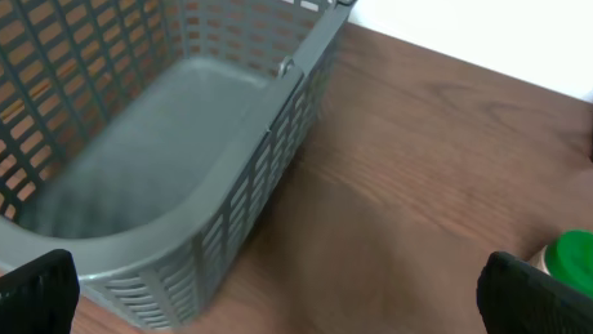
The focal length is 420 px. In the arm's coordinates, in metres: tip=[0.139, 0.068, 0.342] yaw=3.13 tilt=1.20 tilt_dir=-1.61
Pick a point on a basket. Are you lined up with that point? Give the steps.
Basket: pixel (96, 62)
Going straight down, the gripper lands: below the image
Offset right in the image ≈ -0.193 m
Offset up in the image ≈ 0.338 m
Image right, in the arm's axes = (cos(yaw), sin(yaw)) = (cos(3.13), sin(3.13)) = (-1.000, 0.012)
Image up, in the arm's axes = (-sin(yaw), cos(yaw)) = (-0.012, -1.000)
Move = offset right × image right + offset up × image up = -0.193 × (-1.000, 0.012) + 0.338 × (-0.012, -1.000) = (0.189, -0.340) m
Goal = tip + move = (0.139, 0.068) + (0.189, -0.340) = (0.328, -0.272) m
Length of the move = √(0.189² + (-0.340)²) = 0.389 m
Lined up (within 0.02 m)? 0.389 ≥ 0.02, so no
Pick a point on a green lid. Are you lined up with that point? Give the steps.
Green lid: pixel (585, 262)
Going straight down, the gripper lands: below the image
Offset right in the image ≈ 0.314 m
Offset up in the image ≈ 0.134 m
Image right, in the arm's axes = (cos(yaw), sin(yaw)) = (cos(3.13), sin(3.13)) = (-1.000, 0.012)
Image up, in the arm's axes = (-sin(yaw), cos(yaw)) = (-0.012, -1.000)
Move = offset right × image right + offset up × image up = 0.314 × (-1.000, 0.012) + 0.134 × (-0.012, -1.000) = (-0.316, -0.130) m
Goal = tip + move = (0.139, 0.068) + (-0.316, -0.130) = (-0.177, -0.062) m
Length of the move = √((-0.316)² + (-0.130)²) = 0.342 m
Lined up (within 0.02 m)? 0.342 ≥ 0.02, so no
